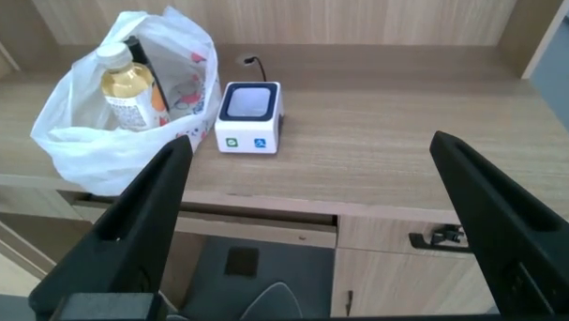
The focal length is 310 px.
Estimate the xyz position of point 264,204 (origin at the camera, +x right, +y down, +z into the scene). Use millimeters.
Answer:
(-28, 64, 449)

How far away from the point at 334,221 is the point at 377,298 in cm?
29.5

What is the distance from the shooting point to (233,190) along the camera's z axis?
451mm

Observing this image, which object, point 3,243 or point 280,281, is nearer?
point 3,243

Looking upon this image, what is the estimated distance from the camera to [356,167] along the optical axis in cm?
46.7

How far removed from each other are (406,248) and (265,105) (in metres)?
0.352

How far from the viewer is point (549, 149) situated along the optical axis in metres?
0.462

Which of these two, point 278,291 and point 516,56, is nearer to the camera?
point 516,56

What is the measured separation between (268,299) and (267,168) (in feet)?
2.396

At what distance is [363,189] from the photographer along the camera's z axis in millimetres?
441

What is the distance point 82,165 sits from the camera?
41.6 centimetres

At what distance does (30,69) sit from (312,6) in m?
0.700

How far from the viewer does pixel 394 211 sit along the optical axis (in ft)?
1.402

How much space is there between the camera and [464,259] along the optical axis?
0.534m

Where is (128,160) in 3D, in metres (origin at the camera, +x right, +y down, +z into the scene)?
(-0.213, -0.001, 0.418)

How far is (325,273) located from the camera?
108.9cm

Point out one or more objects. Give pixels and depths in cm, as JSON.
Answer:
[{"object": "scanner", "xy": [249, 116], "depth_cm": 46.9}]

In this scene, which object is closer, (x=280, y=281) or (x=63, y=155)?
(x=63, y=155)
